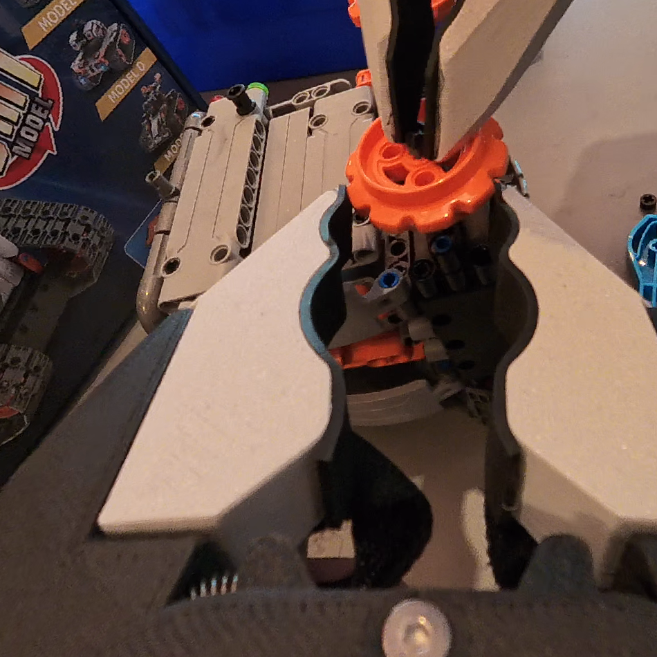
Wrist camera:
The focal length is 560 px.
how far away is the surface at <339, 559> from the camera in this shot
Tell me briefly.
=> The estimated depth of the surface at <339, 559> from the camera is 0.224 meters.
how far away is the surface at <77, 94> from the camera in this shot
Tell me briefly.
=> The estimated depth of the surface at <77, 94> from the camera is 0.278 meters.
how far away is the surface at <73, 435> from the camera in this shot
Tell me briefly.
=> The estimated depth of the surface at <73, 435> from the camera is 0.081 meters.
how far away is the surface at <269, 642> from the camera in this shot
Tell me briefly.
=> The estimated depth of the surface at <269, 642> from the camera is 0.055 meters.
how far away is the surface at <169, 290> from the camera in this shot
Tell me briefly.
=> The estimated depth of the surface at <169, 290> from the camera is 0.166 meters.
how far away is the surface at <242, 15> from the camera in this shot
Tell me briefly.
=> The estimated depth of the surface at <242, 15> from the camera is 0.354 meters.
